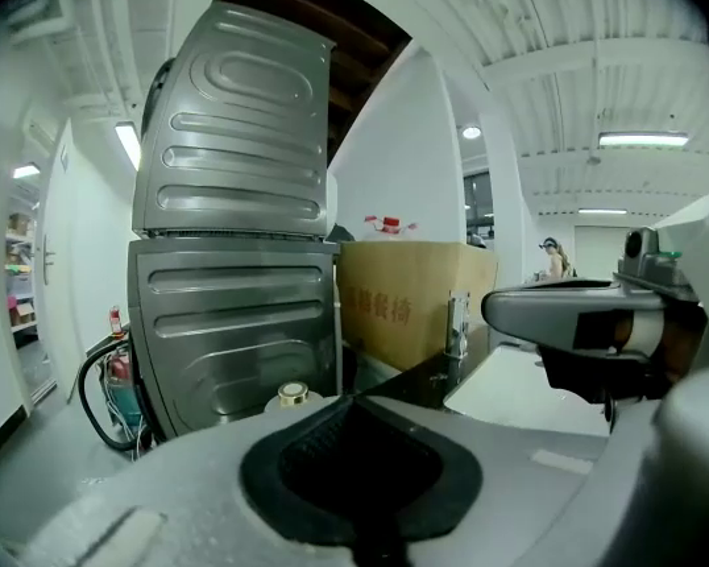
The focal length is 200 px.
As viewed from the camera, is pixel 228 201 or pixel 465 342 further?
pixel 465 342

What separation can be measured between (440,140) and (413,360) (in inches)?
47.06

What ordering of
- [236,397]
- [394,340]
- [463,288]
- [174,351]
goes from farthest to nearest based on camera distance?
1. [394,340]
2. [463,288]
3. [236,397]
4. [174,351]

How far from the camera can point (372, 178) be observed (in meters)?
1.406

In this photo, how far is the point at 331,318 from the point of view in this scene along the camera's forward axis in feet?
1.872

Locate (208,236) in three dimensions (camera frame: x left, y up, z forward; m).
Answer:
(0.305, 0.104, 0.360)

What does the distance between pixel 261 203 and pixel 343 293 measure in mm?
519

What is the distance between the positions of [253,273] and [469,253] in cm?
58.4

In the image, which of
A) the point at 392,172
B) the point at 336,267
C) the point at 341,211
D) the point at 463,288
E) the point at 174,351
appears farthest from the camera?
the point at 341,211

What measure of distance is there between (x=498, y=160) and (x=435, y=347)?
1.801 metres

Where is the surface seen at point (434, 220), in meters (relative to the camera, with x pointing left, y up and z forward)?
(-0.454, 0.362, 1.080)

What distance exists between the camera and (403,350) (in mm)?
623

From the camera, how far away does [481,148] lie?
13.316ft

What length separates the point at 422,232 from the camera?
1.145 m

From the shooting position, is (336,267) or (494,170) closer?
(336,267)

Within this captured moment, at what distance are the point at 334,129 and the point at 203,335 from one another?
175.8 centimetres

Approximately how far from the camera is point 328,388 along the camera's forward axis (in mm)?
566

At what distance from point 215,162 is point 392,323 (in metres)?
0.663

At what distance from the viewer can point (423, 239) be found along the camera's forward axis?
1.143 m

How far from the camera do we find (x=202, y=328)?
0.348 meters

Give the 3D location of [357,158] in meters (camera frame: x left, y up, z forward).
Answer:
(-0.030, 1.026, 1.506)

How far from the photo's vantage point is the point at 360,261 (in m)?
0.767
